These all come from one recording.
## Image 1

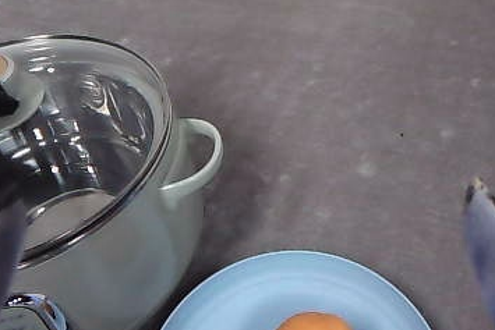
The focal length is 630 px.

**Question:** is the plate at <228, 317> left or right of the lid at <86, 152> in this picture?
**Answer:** right

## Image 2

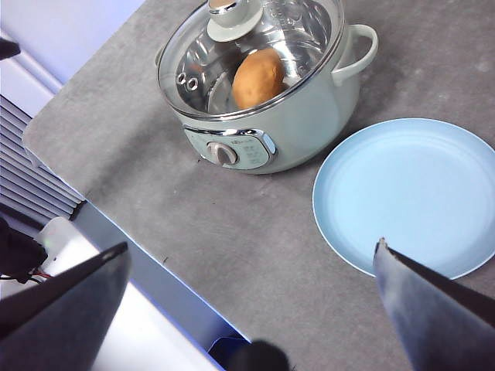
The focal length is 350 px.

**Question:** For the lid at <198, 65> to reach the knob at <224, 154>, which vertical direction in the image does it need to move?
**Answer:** down

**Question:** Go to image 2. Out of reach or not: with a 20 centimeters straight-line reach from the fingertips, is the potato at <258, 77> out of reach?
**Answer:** Yes.

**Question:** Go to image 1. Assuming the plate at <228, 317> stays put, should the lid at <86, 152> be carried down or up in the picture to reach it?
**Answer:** down

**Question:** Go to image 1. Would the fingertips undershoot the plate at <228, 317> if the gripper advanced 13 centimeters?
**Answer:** Yes.

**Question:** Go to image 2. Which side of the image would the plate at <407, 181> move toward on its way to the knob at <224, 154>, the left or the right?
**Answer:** left

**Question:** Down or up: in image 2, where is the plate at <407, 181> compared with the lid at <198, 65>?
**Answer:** down

